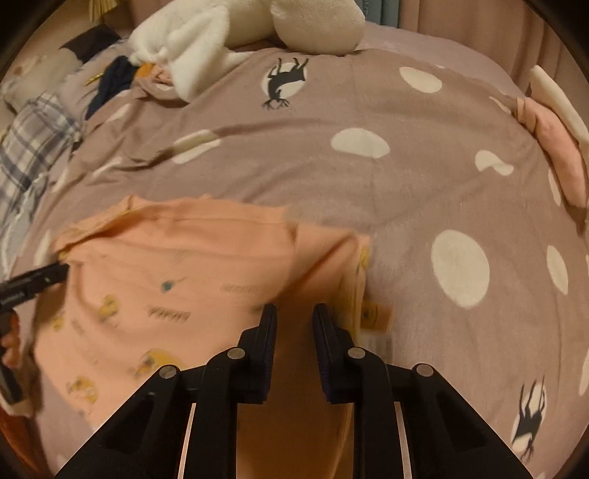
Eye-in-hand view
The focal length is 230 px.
I'd like the distance from the camera to the surface at <443, 239>. In mm, please.
about 166 millimetres
Tell me the distance from the viewpoint to the surface at <148, 143>. In mm, please.
about 244 millimetres
How far away does the surface at <419, 358> sit from the point where this was shot in mm?
about 127 millimetres
Between the surface at <348, 249> and the surface at <419, 358>, how far is it in mm?
about 92 millimetres
